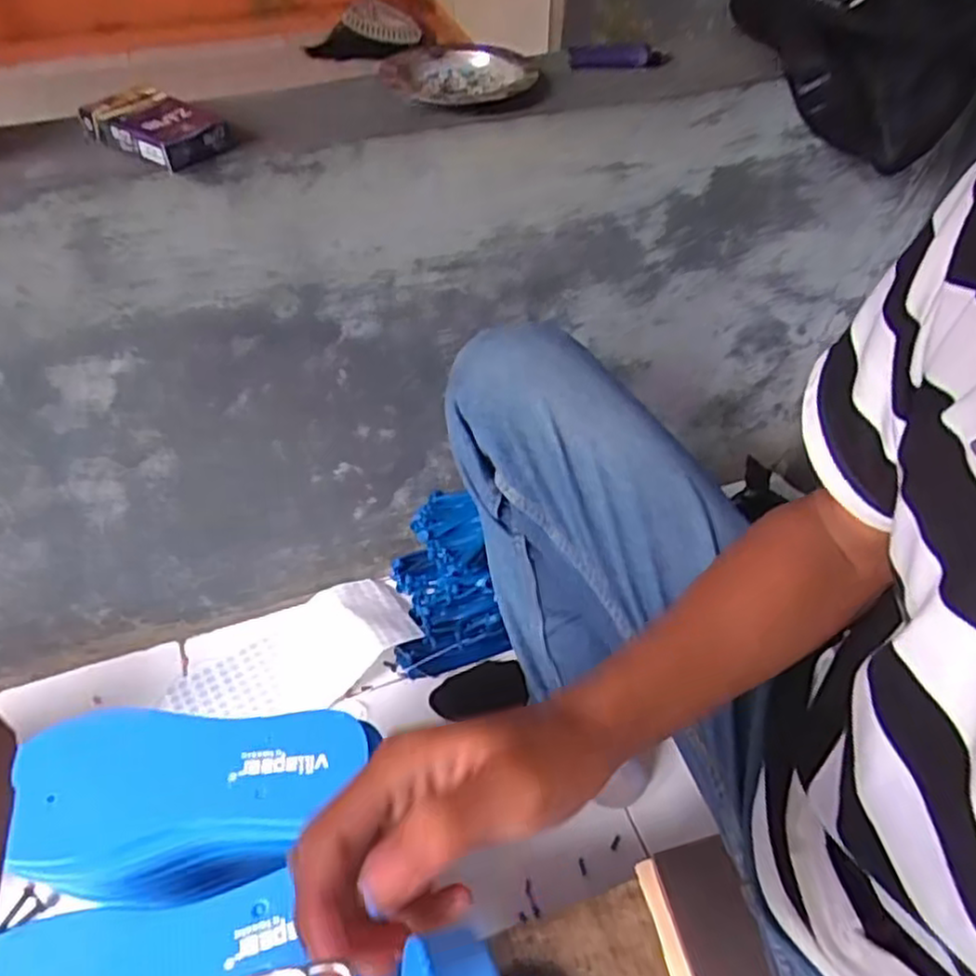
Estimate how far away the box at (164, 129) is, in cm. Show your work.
Edges: (93, 102), (220, 153)
Actual size ~ 9.6 cm
Size in pixels = sqrt((220 - 93)**2 + (153 - 102)**2) = 137 px
Focal length ~ 730 px
Distance from the camera = focal length * actual size / size in pixels = 730 * 9.6 / 137 = 51.2 cm
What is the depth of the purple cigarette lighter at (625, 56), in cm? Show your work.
Edges: (568, 56), (670, 56)
Actual size ~ 8.5 cm
Size in pixels = 670 - 568 = 102 px
Distance from the camera = focal length * actual size / size in pixels = 730 * 8.5 / 102 = 60.8 cm
